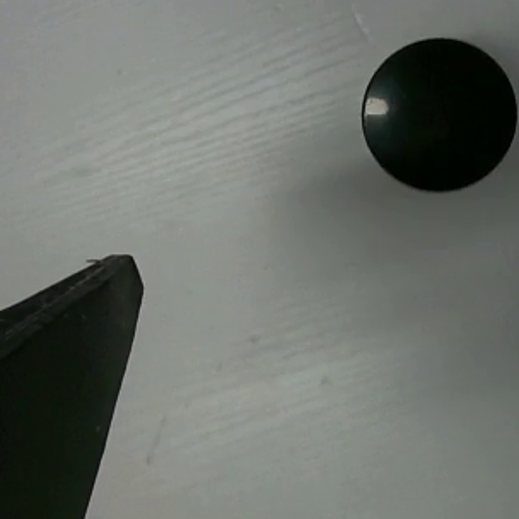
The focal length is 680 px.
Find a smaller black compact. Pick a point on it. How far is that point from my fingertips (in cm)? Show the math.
Where the fingertips would meet: at (332, 273), depth ≈ 14.9 cm
Smaller black compact: at (437, 108), depth ≈ 19.2 cm
Ahead = object depth − fingertip depth = 19.2 − 14.9 = 4.3 cm
Right of the fingertips ≈ 3.0 cm
Down from the fingertips ≈ -4.1 cm
Distance = √(ahead² + right² + down²) = √(4.3² + 3.0² + (-4.1)²) = 6.7 cm
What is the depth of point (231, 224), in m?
0.234
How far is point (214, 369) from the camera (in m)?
0.242
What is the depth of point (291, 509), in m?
0.245
